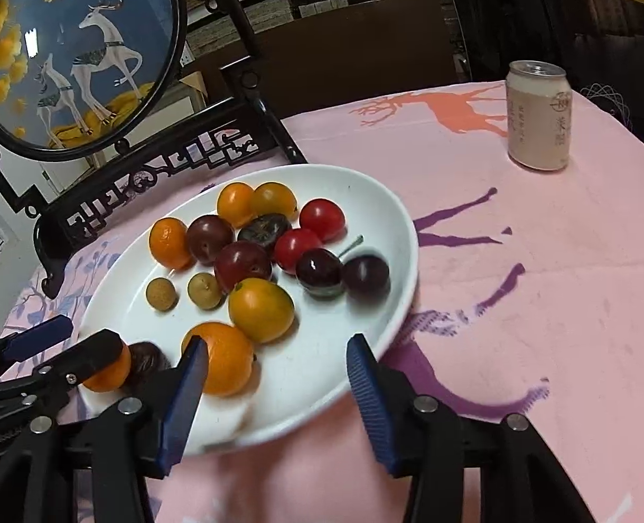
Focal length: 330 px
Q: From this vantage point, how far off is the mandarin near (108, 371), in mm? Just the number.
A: 144
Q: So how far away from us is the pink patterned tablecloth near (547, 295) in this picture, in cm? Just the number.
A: 15.9
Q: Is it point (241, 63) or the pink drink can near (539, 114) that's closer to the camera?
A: pink drink can near (539, 114)
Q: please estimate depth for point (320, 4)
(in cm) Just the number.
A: 79.4
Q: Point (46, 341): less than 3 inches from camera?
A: no
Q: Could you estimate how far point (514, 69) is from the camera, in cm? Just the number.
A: 20.5
